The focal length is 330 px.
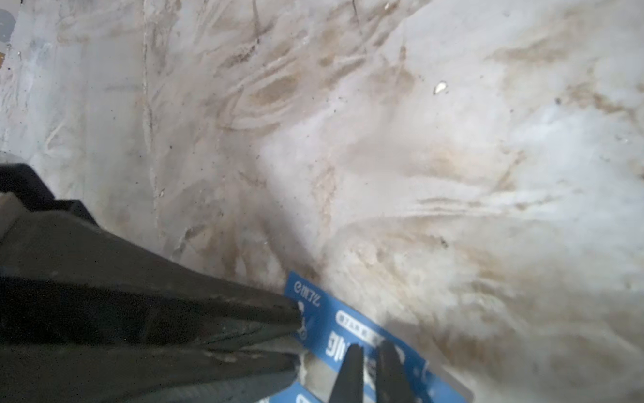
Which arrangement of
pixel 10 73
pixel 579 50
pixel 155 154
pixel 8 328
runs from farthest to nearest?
pixel 10 73
pixel 155 154
pixel 8 328
pixel 579 50

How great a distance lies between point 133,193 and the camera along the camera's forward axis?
207mm

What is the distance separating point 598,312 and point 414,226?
4.8 cm

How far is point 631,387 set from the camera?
63 millimetres

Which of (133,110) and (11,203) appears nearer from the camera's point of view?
(11,203)

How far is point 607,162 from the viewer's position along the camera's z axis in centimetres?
6.6

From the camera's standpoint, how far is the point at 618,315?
0.064m

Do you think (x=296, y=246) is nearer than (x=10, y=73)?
Yes

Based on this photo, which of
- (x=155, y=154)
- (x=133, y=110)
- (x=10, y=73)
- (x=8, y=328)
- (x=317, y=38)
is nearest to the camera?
(x=8, y=328)

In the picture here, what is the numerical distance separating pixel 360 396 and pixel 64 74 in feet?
1.126

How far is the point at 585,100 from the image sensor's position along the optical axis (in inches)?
2.71

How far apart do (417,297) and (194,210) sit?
117 mm

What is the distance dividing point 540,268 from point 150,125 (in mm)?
205

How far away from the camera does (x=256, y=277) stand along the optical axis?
0.138 m

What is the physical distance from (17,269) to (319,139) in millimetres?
88

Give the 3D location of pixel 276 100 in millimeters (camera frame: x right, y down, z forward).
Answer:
(-18, -40, 137)

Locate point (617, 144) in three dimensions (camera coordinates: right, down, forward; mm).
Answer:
(68, -12, 65)

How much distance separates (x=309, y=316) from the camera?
0.390 ft

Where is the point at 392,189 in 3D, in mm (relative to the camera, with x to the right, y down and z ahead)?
(23, -4, 101)

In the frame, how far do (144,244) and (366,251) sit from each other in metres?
0.140

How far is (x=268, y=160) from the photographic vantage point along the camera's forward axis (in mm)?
138

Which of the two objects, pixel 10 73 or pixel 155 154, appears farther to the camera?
pixel 10 73

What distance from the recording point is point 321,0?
4.92 inches
